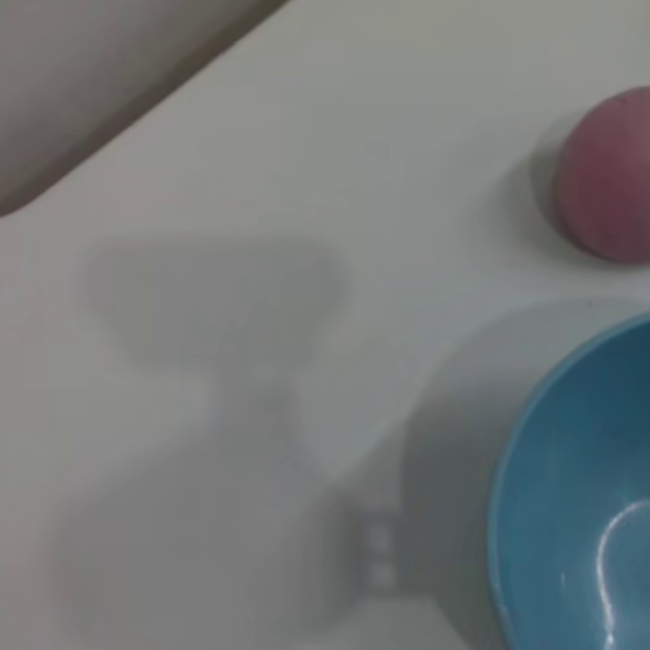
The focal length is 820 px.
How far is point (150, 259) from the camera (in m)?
0.34
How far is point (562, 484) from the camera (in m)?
0.28
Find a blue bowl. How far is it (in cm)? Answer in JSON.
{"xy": [591, 530], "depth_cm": 28.8}
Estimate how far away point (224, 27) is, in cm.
40.5
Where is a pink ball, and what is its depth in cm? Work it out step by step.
Position in the image: (627, 171)
Edges: (624, 91), (624, 263)
Apparent size = 263 - 91 = 172 px
True size ≈ 6.3 cm
Depth = focal length · true size / apparent size = 820 · 6.3 / 172 = 30.0 cm
